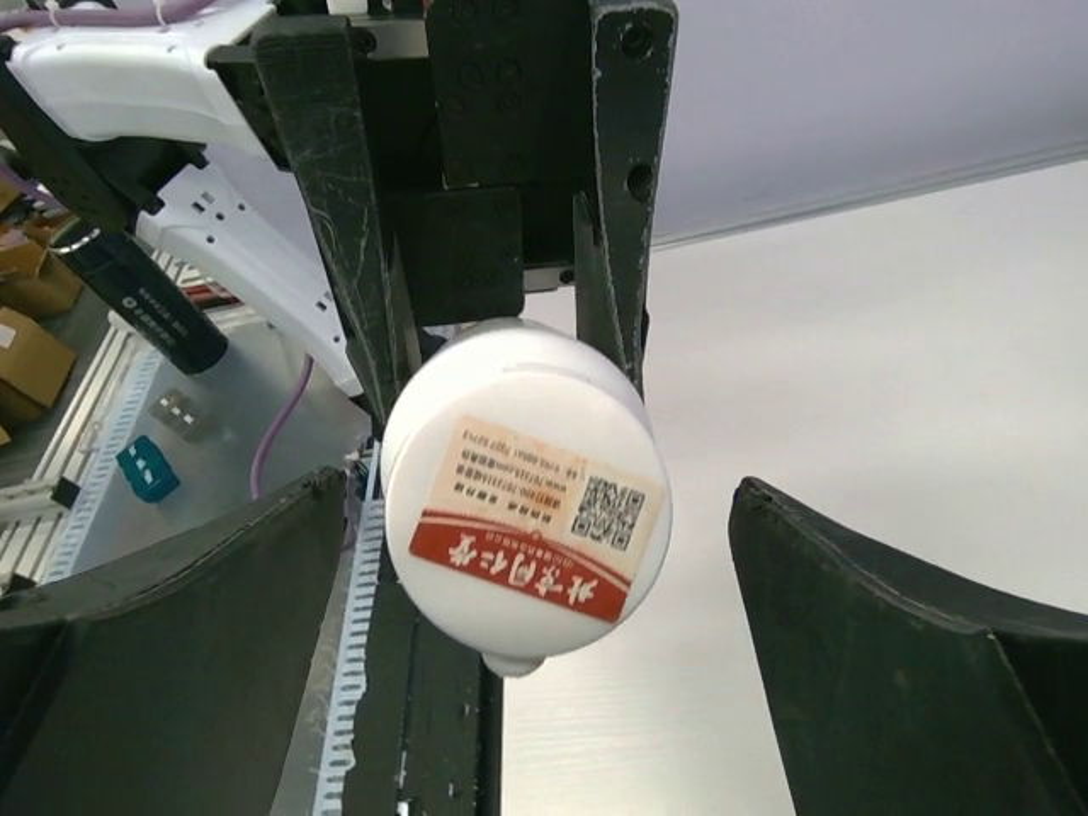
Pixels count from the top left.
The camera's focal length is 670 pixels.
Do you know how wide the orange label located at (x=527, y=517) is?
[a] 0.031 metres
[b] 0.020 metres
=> b
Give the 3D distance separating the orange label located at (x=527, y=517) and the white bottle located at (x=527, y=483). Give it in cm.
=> 0.5 centimetres
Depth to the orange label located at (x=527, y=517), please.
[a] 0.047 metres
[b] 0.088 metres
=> b
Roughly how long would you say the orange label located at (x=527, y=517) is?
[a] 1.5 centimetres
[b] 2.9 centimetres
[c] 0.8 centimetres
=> b
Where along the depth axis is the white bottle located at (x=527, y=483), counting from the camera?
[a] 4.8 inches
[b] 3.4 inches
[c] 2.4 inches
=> b
